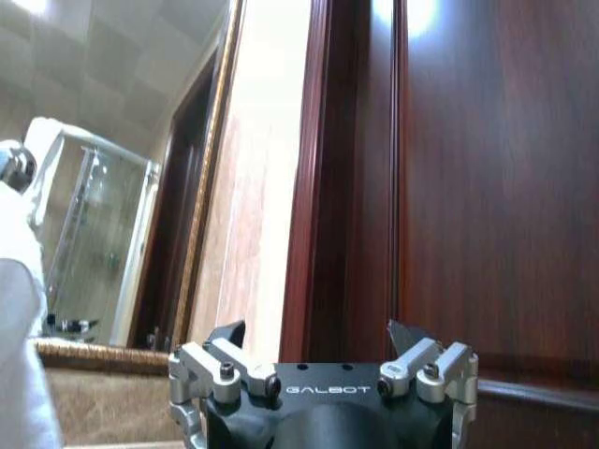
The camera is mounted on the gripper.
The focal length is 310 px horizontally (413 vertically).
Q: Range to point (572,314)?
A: ~0.347 metres
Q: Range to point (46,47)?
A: ~1.676 metres
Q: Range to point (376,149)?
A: ~0.660 metres
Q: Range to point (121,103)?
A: ~1.945 metres
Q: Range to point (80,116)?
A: ~2.036 metres
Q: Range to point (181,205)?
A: ~1.563 metres
